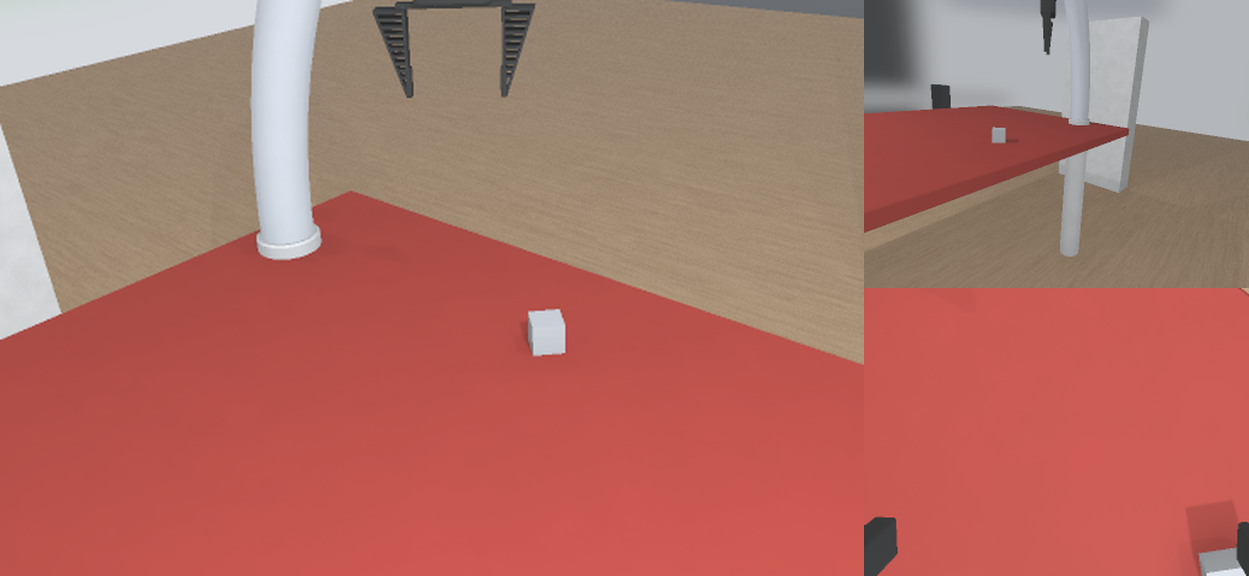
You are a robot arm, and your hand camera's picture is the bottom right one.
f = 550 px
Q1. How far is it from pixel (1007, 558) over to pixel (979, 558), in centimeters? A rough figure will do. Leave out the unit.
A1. 2

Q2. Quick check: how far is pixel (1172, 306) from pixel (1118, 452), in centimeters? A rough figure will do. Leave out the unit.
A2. 11

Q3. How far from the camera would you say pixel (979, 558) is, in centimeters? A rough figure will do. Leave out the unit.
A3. 43

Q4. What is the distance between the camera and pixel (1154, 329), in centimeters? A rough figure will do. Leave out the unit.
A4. 39

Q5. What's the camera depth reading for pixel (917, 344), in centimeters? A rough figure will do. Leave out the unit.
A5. 41

